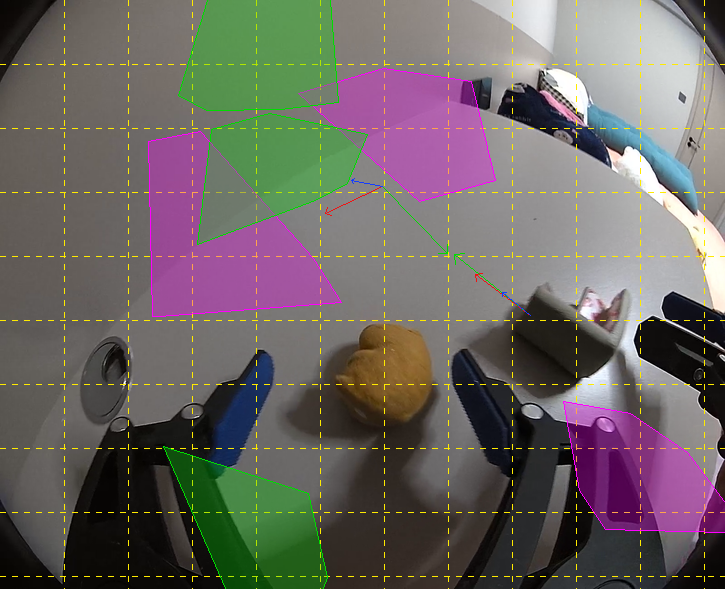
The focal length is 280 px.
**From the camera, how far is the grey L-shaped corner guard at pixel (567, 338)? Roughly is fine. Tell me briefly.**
It's 11 centimeters away.

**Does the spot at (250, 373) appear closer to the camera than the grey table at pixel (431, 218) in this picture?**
yes

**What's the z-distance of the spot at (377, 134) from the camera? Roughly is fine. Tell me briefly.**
I'd say 29 centimeters.

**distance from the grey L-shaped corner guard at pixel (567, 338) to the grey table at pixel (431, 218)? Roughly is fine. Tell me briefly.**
Just about 13 centimeters.

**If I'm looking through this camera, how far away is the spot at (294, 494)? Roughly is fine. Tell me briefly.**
Close to 9 centimeters.

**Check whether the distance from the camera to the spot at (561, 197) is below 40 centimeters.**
yes

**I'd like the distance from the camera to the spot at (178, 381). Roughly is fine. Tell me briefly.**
It's 12 centimeters away.

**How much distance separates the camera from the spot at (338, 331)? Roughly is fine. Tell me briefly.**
Close to 14 centimeters.

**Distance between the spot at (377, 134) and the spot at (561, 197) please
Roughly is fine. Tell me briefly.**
Roughly 22 centimeters.

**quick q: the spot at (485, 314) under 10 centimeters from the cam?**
no

